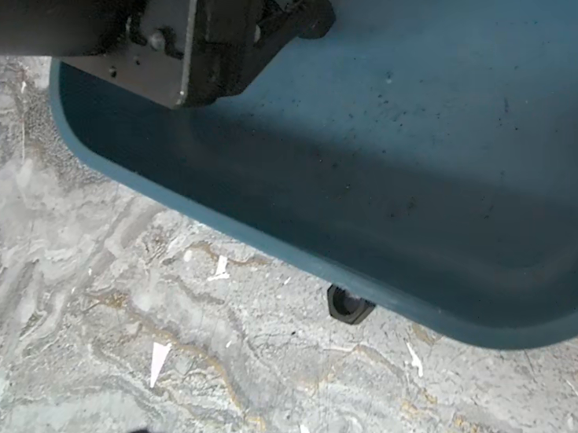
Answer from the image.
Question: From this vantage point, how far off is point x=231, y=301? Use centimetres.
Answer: Roughly 26.5 cm.

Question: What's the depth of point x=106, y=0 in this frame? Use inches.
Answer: About 6.2 in from the camera.

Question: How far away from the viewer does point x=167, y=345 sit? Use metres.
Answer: About 0.278 m.

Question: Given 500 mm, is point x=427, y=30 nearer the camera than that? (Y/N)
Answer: Y

